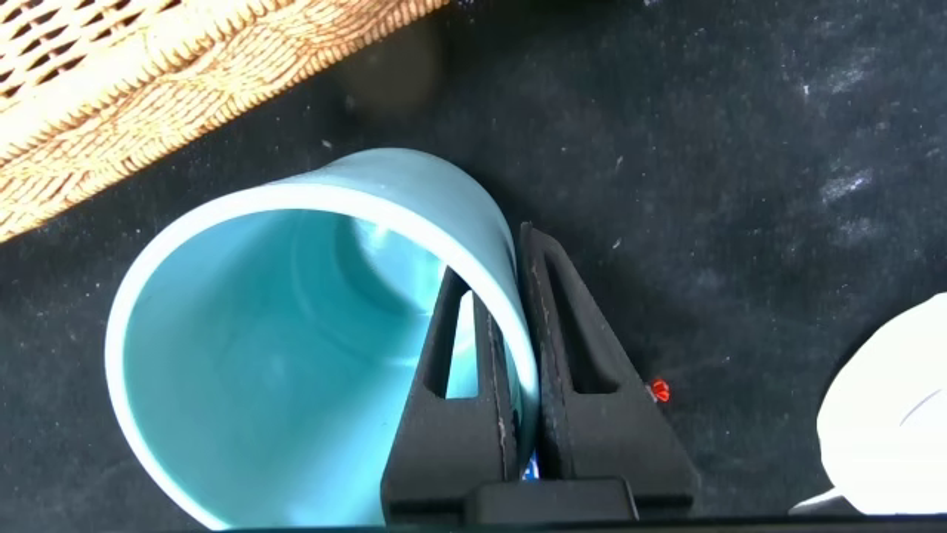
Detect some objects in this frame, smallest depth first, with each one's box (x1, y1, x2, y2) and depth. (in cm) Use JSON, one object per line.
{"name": "wicker basket", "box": [0, 0, 447, 241], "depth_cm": 10.3}
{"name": "white object", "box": [817, 295, 947, 515], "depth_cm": 16.6}

